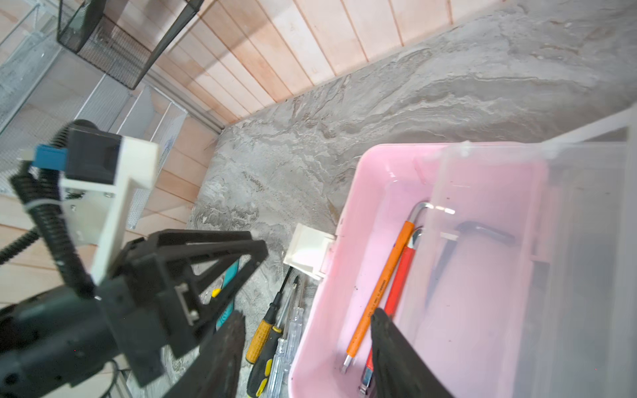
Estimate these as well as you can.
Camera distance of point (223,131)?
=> 30.1 in
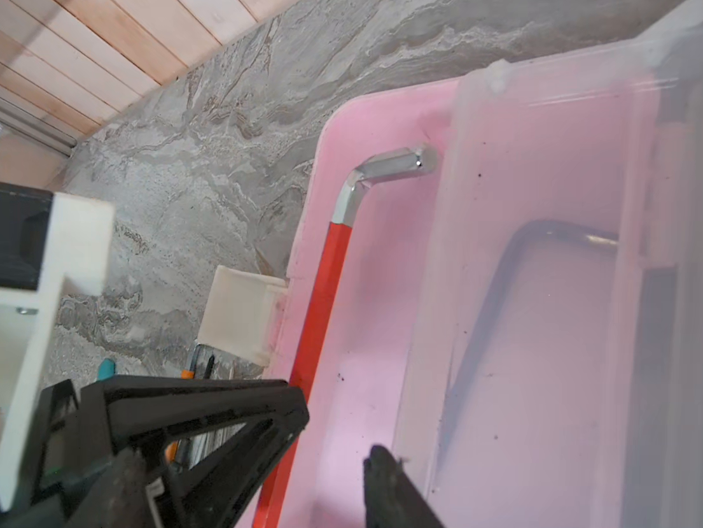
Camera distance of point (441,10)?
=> 13.4 in
